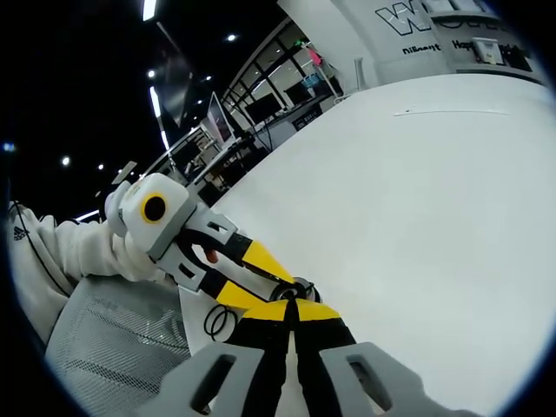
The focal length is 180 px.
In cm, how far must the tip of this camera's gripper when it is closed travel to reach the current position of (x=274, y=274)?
2.3

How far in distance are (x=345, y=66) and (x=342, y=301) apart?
2.489m

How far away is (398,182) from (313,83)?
267.2 centimetres

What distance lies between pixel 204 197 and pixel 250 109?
2.120 meters

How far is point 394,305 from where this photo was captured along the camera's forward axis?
9.8 cm

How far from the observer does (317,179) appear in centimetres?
29.8

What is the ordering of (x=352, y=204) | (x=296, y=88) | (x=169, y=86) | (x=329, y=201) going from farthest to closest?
(x=296, y=88) → (x=169, y=86) → (x=329, y=201) → (x=352, y=204)

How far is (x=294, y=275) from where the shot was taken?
6.81 inches

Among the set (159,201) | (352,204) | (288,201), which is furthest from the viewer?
(288,201)

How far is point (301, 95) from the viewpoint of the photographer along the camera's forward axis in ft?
8.990

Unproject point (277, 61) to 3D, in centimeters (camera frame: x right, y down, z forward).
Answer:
(-19.0, -321.6, 289.8)

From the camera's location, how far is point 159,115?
8.560ft

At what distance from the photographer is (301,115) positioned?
6.479ft

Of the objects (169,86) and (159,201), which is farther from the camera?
(169,86)

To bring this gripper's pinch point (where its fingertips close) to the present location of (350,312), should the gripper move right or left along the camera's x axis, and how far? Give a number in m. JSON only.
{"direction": "right", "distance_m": 0.042}

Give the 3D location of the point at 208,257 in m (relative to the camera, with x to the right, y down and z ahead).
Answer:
(-0.092, 0.052, 0.201)

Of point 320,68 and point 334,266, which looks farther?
point 320,68

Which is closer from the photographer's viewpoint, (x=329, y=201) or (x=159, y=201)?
(x=159, y=201)

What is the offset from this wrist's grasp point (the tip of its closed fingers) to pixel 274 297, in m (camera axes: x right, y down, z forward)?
(-0.014, 0.007, 0.014)

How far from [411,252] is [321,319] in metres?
0.091

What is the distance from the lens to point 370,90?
741 mm

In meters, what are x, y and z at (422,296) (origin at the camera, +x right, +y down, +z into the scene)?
(0.091, 0.056, 0.089)

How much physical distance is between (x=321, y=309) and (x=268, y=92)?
476.2 cm

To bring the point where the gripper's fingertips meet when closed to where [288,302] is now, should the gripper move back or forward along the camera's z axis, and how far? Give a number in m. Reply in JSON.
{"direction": "back", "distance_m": 0.024}

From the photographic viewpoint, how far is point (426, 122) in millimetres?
236

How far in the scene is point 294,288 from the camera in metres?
0.135

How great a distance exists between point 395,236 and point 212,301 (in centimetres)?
22.8
